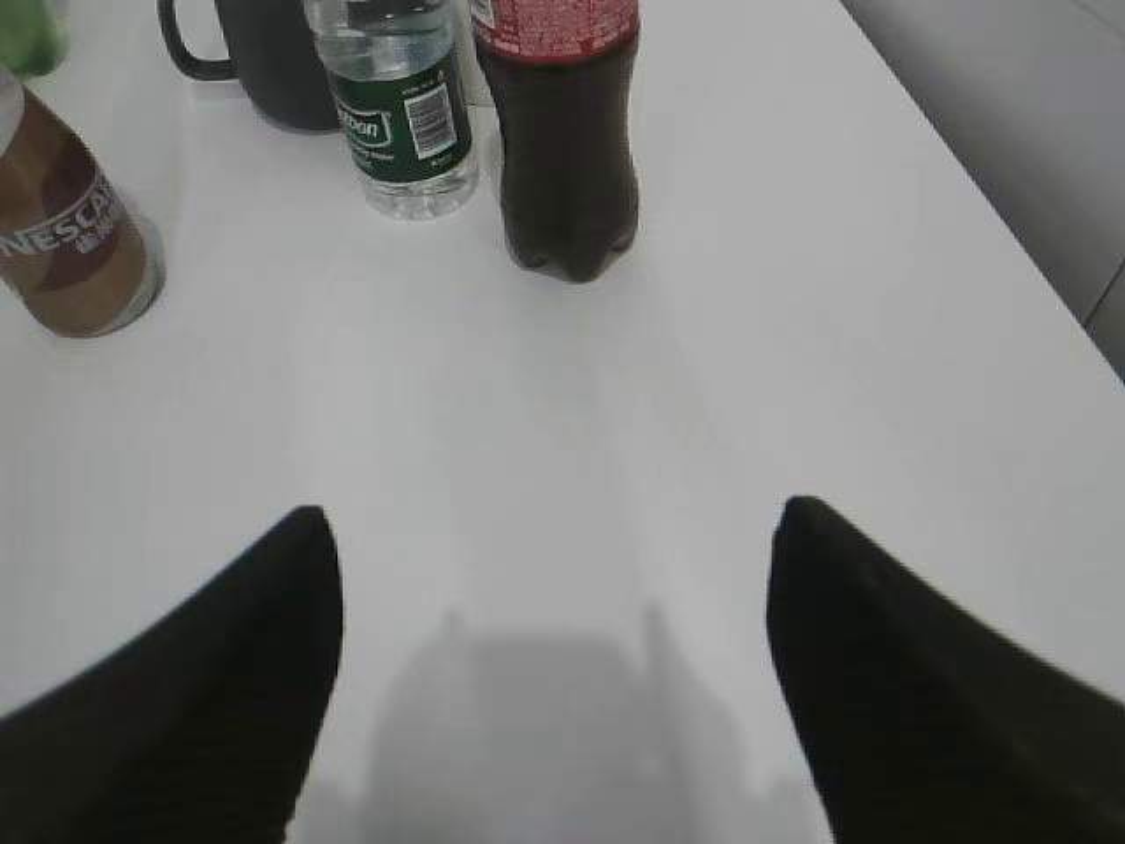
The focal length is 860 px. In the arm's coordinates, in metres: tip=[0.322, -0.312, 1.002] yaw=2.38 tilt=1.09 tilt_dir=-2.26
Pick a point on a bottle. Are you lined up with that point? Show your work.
Bottle: pixel (67, 222)
Spot straight below the gripper: (622, 813)
Error right in the picture ≈ -0.188 m
Error up in the picture ≈ 0.195 m
Picture right, in the arm's axes = (cos(yaw), sin(yaw)) = (cos(2.38), sin(2.38)) = (-0.724, 0.690)
Picture up, in the arm's axes = (-sin(yaw), cos(yaw)) = (-0.690, -0.724)
Move = error right × picture right + error up × picture up = -0.188 × (-0.724, 0.690) + 0.195 × (-0.690, -0.724) = (0.002, -0.271) m
Target = tip + move = (0.322, -0.312) + (0.002, -0.271) = (0.324, -0.583) m
Length of the move = √(0.002² + (-0.271)²) = 0.271 m
Lined up (within 0.02 m)? 0.271 ≥ 0.02, so no
